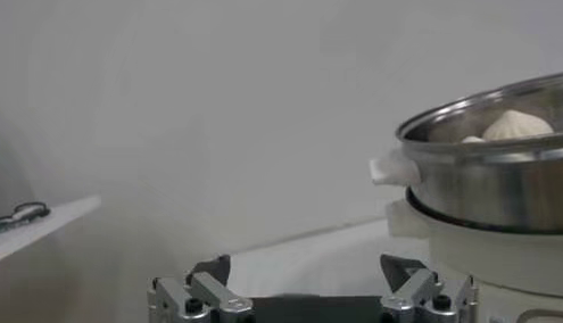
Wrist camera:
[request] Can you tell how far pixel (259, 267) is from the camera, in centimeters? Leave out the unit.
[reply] 68.3
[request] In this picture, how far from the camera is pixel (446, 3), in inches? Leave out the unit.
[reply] 25.7
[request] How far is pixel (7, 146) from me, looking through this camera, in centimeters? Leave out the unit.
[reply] 78.1
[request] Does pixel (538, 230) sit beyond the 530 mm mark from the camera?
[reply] nope
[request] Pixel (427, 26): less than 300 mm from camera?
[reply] nope
